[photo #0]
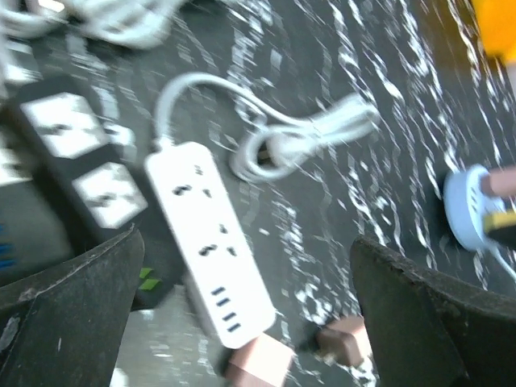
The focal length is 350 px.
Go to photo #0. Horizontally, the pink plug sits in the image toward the right.
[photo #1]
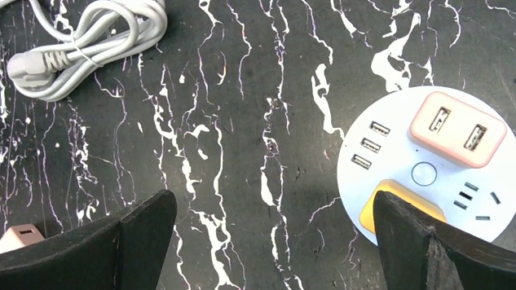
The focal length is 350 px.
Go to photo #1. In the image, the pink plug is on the right.
